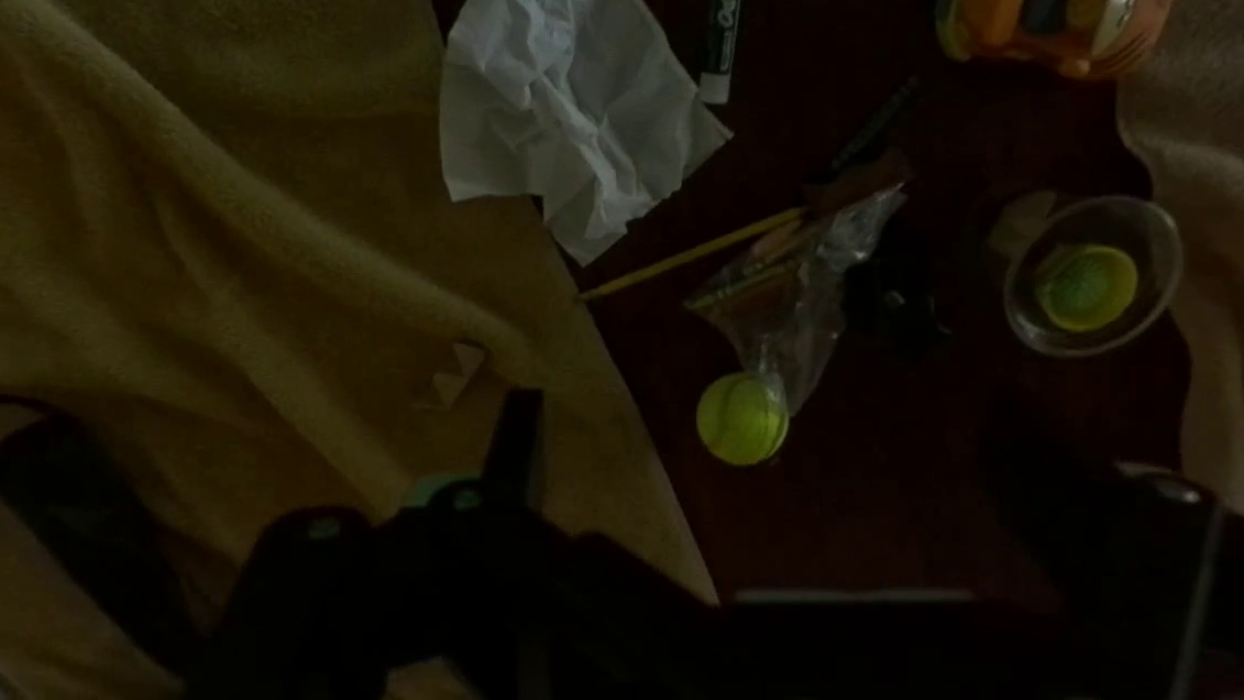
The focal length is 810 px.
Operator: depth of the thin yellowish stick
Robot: Approximately 54.4cm.
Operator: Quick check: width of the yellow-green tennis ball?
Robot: Approximately 6.1cm.
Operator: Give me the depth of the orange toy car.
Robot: Approximately 43.1cm.
